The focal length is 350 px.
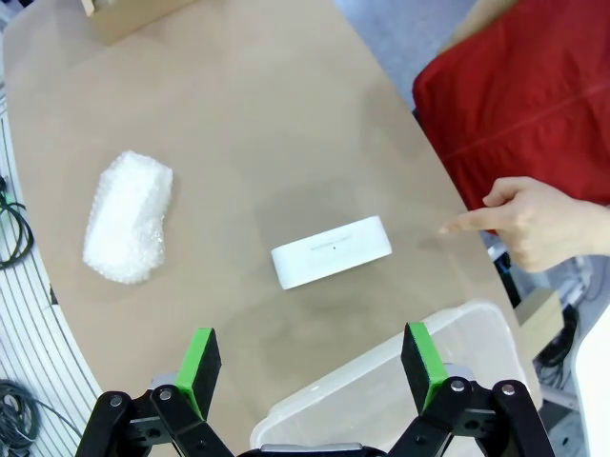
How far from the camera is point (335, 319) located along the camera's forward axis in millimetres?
447

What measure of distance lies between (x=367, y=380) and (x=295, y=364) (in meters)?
0.101

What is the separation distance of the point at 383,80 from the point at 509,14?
9.26 inches

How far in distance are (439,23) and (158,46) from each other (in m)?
1.786

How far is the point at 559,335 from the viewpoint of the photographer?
1400 mm

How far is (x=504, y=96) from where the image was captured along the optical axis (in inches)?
16.96

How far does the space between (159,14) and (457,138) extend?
55.9cm

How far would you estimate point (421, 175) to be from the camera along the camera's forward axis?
1.578 feet

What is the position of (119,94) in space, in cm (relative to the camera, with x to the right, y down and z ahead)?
(-28.5, -21.7, 45.1)

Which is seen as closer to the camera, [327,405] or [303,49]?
[327,405]

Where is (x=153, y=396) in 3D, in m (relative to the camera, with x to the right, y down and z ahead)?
(-0.047, 0.050, 0.093)

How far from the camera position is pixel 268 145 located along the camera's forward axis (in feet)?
1.521

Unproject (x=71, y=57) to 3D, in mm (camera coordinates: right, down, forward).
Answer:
(-408, -311, 449)

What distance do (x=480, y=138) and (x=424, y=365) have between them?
20.20 inches

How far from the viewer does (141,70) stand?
0.458 m

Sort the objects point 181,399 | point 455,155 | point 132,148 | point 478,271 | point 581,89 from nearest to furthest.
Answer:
point 181,399, point 581,89, point 132,148, point 478,271, point 455,155

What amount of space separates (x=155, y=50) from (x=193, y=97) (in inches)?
4.72

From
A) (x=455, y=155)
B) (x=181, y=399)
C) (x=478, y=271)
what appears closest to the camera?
(x=181, y=399)

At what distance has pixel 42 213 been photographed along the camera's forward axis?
42.0 centimetres

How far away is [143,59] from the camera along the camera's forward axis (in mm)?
460

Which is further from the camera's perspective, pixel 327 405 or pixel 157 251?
pixel 327 405

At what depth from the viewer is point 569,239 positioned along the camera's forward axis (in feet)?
0.873

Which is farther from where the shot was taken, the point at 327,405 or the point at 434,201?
the point at 434,201
